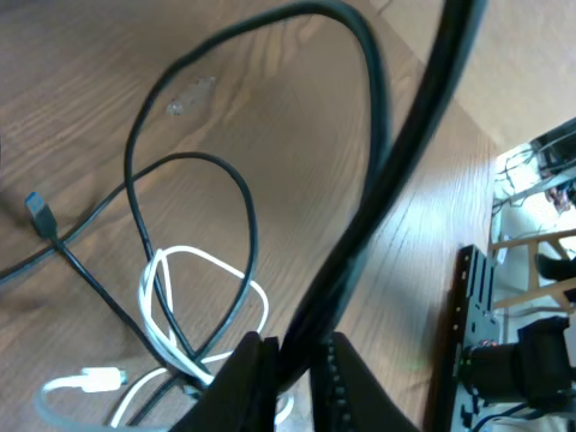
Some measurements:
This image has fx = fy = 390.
Depth estimate for pixel (360, 119), please. -> approximately 58.1 cm
Seen from the camera, which is farther off, pixel (239, 36) or pixel (169, 101)? -> pixel (239, 36)
distance from pixel (81, 175) to pixel (239, 36)? -> approximately 28.3 cm
